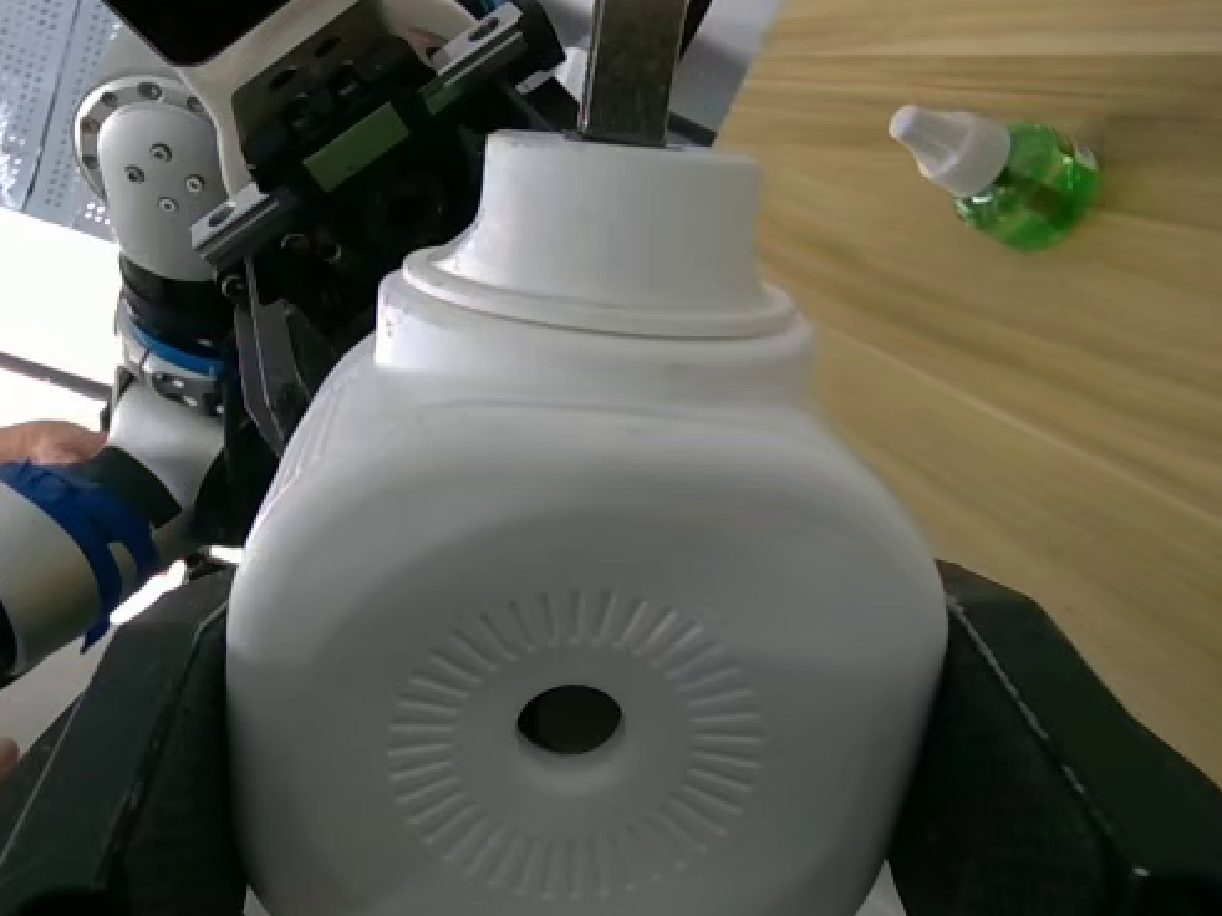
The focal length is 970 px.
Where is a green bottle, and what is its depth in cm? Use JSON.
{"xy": [1024, 182], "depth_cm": 36.9}
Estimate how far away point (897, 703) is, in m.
0.075
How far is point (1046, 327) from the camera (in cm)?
36.9
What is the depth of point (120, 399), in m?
0.347
